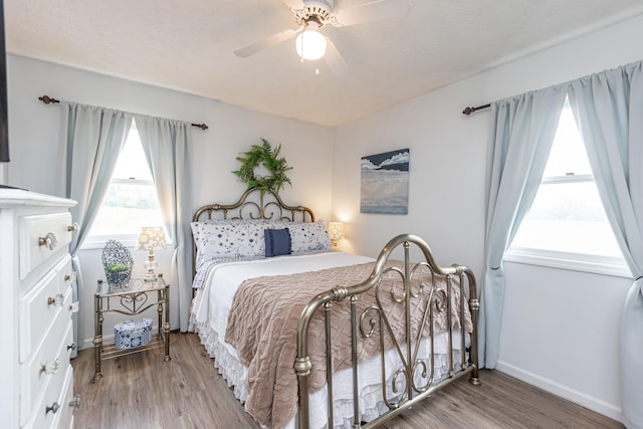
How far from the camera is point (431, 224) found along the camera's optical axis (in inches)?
121

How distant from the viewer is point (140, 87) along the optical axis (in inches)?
117

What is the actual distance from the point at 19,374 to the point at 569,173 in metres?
3.06

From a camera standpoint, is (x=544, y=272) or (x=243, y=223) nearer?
(x=544, y=272)

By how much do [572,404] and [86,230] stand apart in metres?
4.07

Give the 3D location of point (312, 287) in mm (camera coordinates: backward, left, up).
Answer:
(-1865, 54, -467)

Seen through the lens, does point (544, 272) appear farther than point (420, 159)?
No

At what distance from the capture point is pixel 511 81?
245 centimetres

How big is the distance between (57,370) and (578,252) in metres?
3.04

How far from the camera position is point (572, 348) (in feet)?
6.82

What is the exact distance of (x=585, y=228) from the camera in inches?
82.9

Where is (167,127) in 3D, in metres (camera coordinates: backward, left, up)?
(-3.04, 1.60, 0.91)

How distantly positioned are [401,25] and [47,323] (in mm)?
2441

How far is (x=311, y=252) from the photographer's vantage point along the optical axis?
11.2ft

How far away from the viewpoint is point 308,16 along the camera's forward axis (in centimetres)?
171

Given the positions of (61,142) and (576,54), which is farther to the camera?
(61,142)

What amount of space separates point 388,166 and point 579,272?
2033mm

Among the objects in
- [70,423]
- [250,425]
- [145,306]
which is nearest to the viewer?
[70,423]

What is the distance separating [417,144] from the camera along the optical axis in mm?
3227

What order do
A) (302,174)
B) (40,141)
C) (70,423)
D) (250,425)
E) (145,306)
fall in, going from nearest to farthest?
(70,423)
(250,425)
(40,141)
(145,306)
(302,174)

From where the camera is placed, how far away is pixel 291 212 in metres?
4.02

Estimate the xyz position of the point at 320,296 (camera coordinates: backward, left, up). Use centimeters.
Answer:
(-141, 0, -40)

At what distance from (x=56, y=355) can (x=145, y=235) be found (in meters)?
1.64
